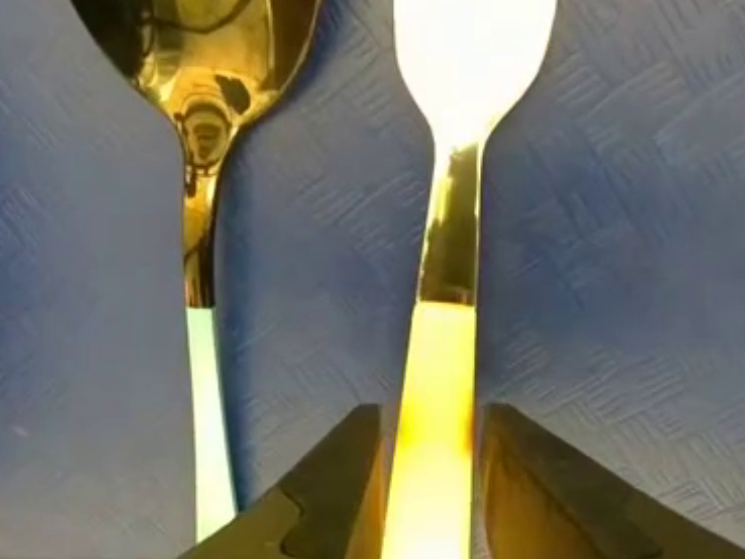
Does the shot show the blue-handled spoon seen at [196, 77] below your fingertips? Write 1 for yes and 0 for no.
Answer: 0
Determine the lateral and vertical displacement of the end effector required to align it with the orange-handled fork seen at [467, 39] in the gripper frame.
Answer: right by 0.005 m, up by 0.061 m
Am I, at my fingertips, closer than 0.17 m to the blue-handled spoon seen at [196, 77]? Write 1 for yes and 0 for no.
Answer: 1
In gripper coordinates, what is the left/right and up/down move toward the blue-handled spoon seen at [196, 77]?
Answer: left by 0.037 m, up by 0.056 m
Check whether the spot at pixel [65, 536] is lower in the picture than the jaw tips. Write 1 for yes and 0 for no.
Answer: 1
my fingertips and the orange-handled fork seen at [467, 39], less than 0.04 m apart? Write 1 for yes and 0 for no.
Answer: 0
